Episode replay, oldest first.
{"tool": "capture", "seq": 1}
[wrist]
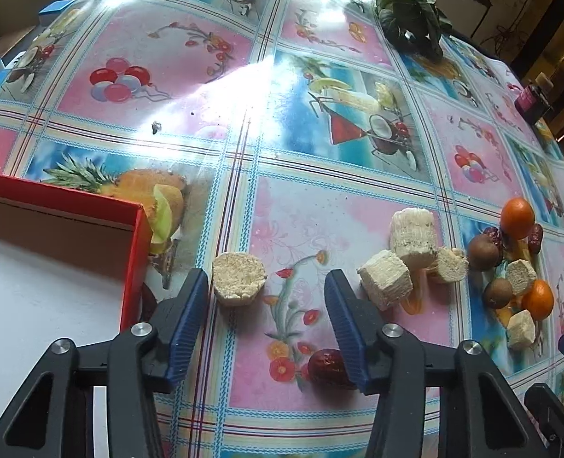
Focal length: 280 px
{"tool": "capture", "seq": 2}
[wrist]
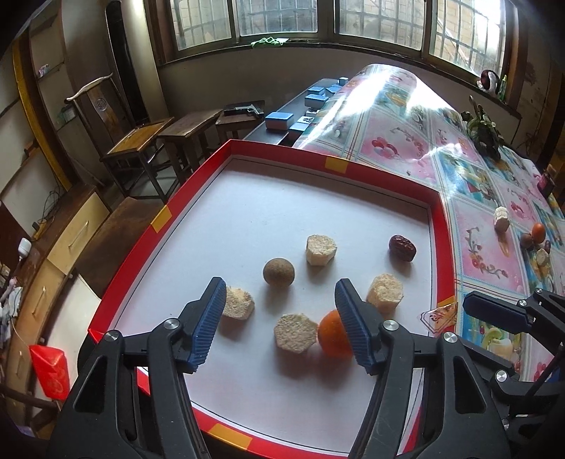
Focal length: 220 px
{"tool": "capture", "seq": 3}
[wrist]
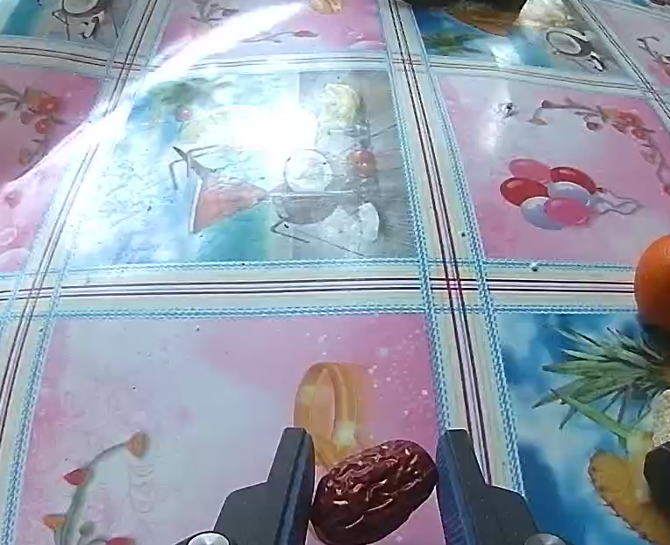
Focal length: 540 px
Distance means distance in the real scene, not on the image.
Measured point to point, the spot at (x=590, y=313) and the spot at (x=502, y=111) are 11.7 cm apart.
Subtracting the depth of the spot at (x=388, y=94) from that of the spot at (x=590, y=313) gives -7.5 cm.
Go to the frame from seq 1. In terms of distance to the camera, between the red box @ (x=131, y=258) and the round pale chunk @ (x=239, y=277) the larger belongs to the round pale chunk.
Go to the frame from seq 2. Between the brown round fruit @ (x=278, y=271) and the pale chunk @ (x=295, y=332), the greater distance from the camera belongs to the brown round fruit.
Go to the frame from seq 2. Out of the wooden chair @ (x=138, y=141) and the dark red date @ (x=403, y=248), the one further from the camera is the wooden chair.
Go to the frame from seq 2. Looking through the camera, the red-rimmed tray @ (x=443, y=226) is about 17.2 cm away.
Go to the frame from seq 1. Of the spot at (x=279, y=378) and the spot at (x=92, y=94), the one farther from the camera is the spot at (x=92, y=94).
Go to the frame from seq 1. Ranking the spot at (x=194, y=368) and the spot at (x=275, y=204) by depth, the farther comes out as the spot at (x=275, y=204).
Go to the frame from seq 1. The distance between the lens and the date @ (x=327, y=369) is 11.1 cm.
